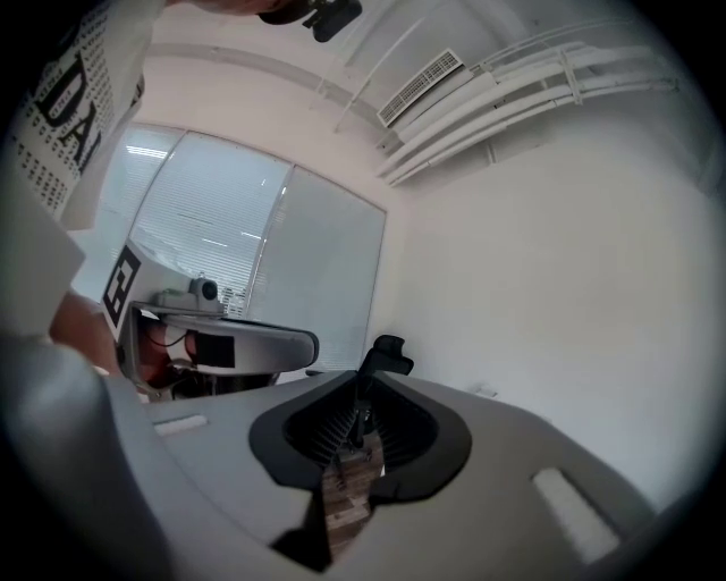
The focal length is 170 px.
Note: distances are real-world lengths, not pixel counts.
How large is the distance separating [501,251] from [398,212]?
128.5 centimetres

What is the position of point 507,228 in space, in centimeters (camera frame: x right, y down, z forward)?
(106.0, -43.0, 101.3)

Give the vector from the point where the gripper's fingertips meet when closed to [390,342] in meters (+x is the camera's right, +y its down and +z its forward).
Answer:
(0.246, 0.444, 1.379)

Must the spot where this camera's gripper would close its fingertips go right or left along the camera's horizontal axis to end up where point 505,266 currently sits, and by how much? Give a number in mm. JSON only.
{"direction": "right", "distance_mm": 1001}

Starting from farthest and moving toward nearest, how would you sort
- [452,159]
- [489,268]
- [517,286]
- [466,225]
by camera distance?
[452,159] > [466,225] > [489,268] > [517,286]

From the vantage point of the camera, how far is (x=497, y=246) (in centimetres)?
107.0

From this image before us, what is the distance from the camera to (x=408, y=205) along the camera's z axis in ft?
6.768

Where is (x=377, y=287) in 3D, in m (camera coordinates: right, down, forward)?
(0.136, 0.009, 1.780)

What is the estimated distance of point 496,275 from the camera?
105.1cm

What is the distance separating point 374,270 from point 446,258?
2.344ft

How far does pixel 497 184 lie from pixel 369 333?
181.8cm

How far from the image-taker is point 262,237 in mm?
1219

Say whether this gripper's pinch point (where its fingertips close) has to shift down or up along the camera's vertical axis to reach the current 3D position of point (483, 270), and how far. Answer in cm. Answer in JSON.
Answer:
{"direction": "up", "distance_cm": 17.5}

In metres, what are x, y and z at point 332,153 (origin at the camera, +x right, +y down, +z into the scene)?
(-0.331, -1.413, 1.537)

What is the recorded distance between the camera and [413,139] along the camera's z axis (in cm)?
126.4

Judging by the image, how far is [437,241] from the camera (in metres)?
1.585

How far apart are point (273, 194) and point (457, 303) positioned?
1.776 m

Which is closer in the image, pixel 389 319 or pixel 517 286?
pixel 517 286

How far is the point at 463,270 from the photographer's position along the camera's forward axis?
1290mm

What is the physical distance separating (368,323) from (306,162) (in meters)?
1.713

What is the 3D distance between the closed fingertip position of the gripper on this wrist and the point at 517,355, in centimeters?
125.2

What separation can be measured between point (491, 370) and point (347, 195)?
193.9 cm

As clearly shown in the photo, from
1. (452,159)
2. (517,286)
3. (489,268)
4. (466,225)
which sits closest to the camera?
(517,286)

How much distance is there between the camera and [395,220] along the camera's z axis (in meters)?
1.947

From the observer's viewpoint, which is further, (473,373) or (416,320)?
(416,320)

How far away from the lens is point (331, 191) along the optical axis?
153.4cm

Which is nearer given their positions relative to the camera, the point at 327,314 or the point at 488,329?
the point at 488,329
